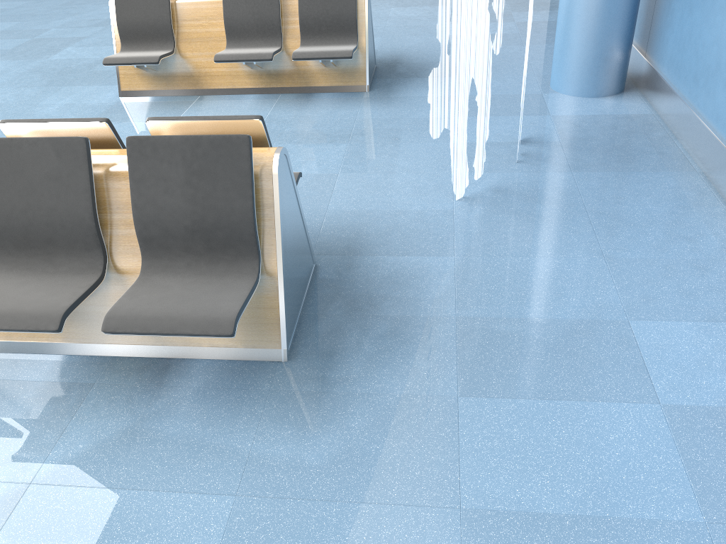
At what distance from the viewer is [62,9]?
9.32 m

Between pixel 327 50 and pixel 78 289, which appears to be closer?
pixel 78 289

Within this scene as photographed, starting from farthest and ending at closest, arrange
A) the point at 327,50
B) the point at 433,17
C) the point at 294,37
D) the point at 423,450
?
the point at 433,17, the point at 294,37, the point at 327,50, the point at 423,450

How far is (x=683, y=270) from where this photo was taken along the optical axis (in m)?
3.00

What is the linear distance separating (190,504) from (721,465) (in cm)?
176

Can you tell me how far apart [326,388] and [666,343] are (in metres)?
1.40

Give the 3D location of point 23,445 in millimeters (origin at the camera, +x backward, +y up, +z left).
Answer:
(-2327, -644, 1258)

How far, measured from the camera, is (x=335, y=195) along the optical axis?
3847 millimetres

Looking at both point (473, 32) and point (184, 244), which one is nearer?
point (184, 244)

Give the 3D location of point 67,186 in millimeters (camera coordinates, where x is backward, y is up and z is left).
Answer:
(-2478, 337, 1164)

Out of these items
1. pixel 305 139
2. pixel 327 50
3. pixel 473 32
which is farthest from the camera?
pixel 327 50

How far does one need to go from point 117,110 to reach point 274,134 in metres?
1.63

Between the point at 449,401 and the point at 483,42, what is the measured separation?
1.97m

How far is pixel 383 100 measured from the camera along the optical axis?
17.2ft

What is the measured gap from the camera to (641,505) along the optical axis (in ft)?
6.48

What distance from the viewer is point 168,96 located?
563 cm

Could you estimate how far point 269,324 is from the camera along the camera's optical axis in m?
2.60

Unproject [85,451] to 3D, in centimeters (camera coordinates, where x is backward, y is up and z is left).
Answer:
(-229, -65, 101)

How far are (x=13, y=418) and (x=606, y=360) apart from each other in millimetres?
2350

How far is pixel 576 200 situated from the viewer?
363cm

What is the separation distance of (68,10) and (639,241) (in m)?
9.06

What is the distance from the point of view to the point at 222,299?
2.33 meters
